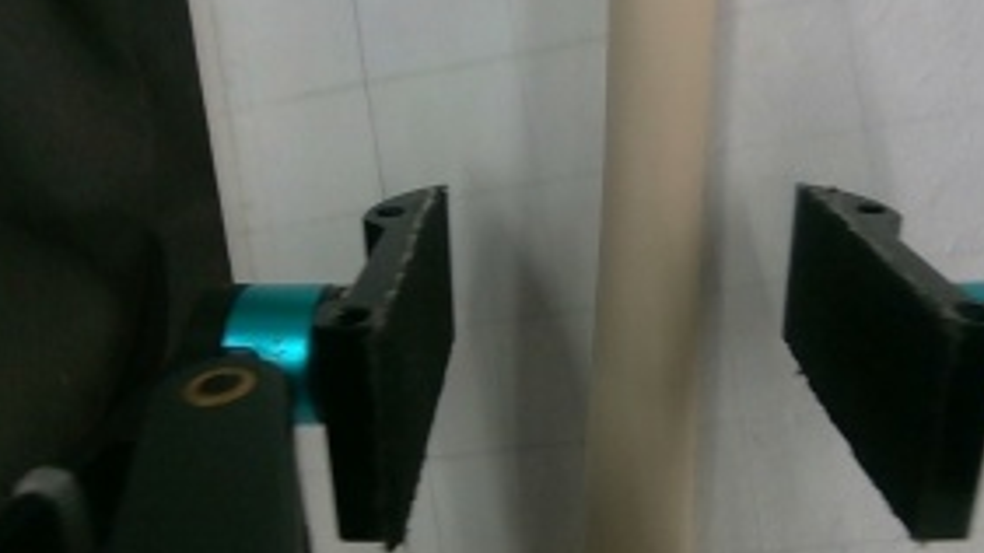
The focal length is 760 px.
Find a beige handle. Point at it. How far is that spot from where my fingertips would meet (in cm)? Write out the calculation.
Where the fingertips would meet: pixel (602, 260), depth ~ 11.2 cm
Beige handle: pixel (660, 103), depth ~ 8.8 cm
Ahead = object depth - fingertip depth = 8.8 - 11.2 = -2.4 cm
Right of the fingertips ~ 0.5 cm
Down from the fingertips ~ -2.0 cm
Distance = sqrt(ahead**2 + right**2 + down**2) = sqrt((-2.4)**2 + 0.5**2 + (-2.0)**2) = 3.2 cm
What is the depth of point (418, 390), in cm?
8.3
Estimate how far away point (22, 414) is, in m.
0.162
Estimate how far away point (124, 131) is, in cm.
17.5
